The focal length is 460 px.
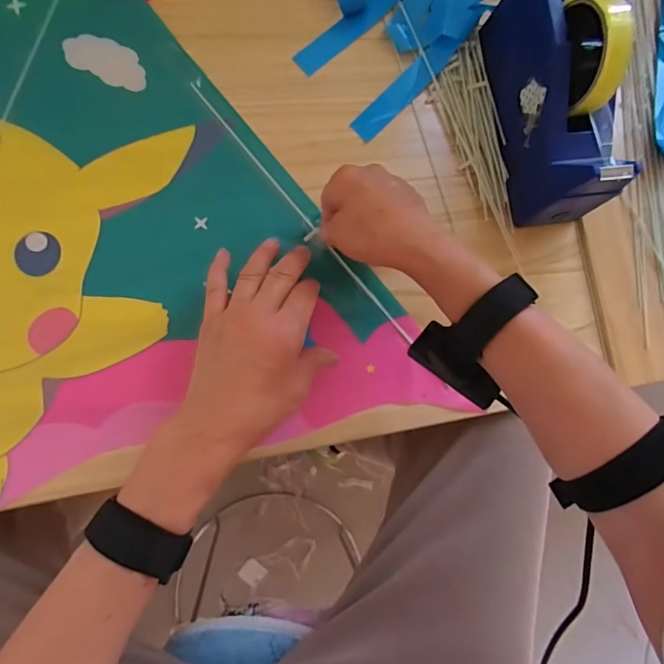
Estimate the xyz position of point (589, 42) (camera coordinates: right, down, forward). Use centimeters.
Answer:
(21.1, -23.7, 37.3)

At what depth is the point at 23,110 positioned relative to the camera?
381mm

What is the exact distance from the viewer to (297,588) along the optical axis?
2.816 ft

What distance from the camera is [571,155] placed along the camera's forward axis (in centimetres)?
37.8

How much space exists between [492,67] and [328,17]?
0.540 ft

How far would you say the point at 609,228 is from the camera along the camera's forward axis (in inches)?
17.89

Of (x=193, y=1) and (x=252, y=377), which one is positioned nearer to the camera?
(x=252, y=377)

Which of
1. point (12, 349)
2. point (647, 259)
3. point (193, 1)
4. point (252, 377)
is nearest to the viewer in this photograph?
point (252, 377)

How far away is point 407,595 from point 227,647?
18.7 cm

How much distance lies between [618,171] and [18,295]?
0.493 meters

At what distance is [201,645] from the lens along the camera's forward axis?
438 mm

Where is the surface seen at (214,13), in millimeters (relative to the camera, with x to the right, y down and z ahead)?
(-108, -295, 418)

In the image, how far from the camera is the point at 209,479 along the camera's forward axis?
28.2 cm

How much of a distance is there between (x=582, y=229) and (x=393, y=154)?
0.665 feet

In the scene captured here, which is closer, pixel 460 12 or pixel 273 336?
pixel 273 336

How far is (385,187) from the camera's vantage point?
0.323 m

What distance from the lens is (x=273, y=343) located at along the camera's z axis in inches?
12.08

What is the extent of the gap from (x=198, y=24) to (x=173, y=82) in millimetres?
63

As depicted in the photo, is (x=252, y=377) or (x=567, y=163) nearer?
(x=252, y=377)

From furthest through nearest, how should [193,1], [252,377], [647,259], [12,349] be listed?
[647,259]
[193,1]
[12,349]
[252,377]

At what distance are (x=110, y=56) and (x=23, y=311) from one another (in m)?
0.232

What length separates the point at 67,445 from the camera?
364 millimetres

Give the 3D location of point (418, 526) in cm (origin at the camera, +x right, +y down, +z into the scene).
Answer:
(7.8, 17.5, 41.2)
